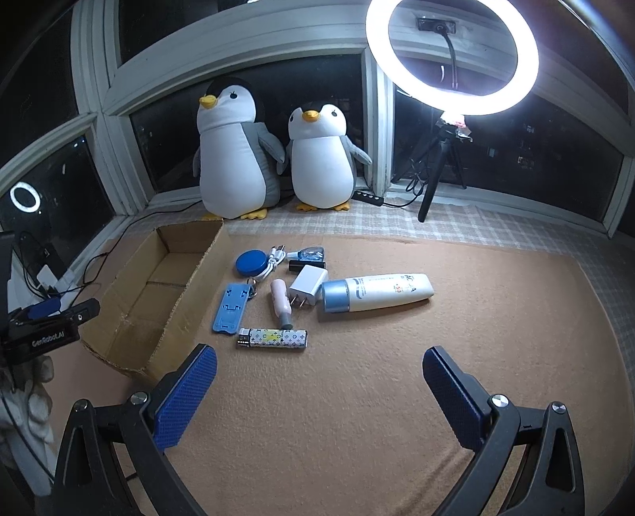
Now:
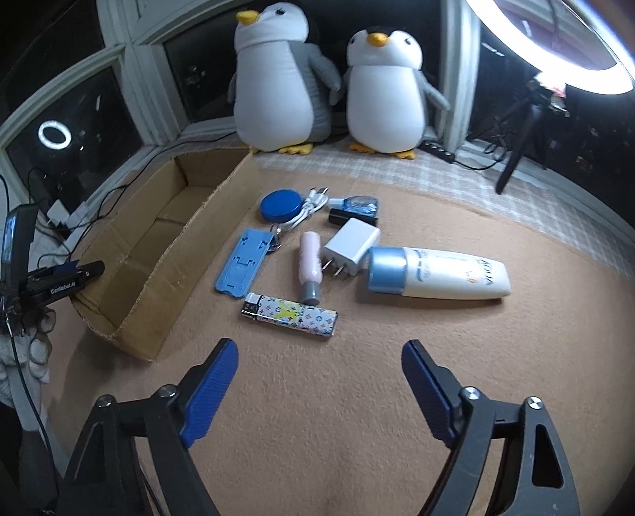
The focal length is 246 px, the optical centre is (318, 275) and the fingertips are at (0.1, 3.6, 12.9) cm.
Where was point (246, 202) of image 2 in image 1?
[224, 263]
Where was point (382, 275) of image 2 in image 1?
[332, 300]
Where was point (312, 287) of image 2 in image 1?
[286, 317]
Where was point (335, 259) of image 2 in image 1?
[299, 296]
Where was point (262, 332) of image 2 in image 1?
[255, 354]
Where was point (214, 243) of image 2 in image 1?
[206, 297]
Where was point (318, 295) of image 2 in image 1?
[291, 322]
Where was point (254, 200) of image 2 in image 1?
[229, 261]
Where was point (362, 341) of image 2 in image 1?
[327, 347]
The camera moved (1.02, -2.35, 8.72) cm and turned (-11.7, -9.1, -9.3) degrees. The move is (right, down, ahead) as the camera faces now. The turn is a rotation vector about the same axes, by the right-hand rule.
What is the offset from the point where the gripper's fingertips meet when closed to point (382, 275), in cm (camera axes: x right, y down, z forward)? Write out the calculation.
Same point in image 1: (332, 300)
Lens distortion: small
Without the rotation = (332, 300) rotated by (11.7, 9.1, 9.3) degrees = (372, 255)
Shift in y = 255 − 275 = -20 px
Pixels from centre = 255 − 275 = -20 px
Depth = (focal length × move down − pixels from centre × move ahead) / shift = (246 × (-2.35) − (-20) × 8.72) / (-20) = (-578.1 − (-174.4)) / (-20) = -403.7 / (-20) = 20.2 cm
Right of the camera = (x − centre x) × depth / focal length = (382 − 318) × 20.2 / 246 = 5.3 cm
Down from the camera = (y − centre y) × depth / focal length = (275 − 275) × 20.2 / 246 = 0.0 cm
From the fingertips = (right, down, depth) − fingertips = (5.3, 0.0, 20.2) − (0.1, 3.6, 12.9) = (5.2, -3.6, 7.3) cm
Is that point where the fingertips would close? no
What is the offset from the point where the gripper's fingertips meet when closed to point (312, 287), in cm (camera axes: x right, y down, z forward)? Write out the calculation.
Same point in image 1: (286, 317)
Lens distortion: small
Without the rotation = (286, 317) rotated by (11.7, 9.1, 9.3) degrees = (323, 264)
Shift in y = 264 − 287 = -23 px
Pixels from centre = 264 − 275 = -11 px
Depth = (focal length × move down − pixels from centre × move ahead) / shift = (246 × (-2.35) − (-11) × 8.72) / (-23) = (-578.1 − (-95.92)) / (-23) = -482.18 / (-23) = 21.0 cm
Right of the camera = (x − centre x) × depth / focal length = (312 − 318) × 21.0 / 246 = -0.5 cm
Down from the camera = (y − centre y) × depth / focal length = (287 − 275) × 21.0 / 246 = 1.0 cm
From the fingertips = (right, down, depth) − fingertips = (-0.5, 1.0, 21.0) − (0.1, 3.6, 12.9) = (-0.6, -2.6, 8.1) cm
Is that point where the fingertips would close? no
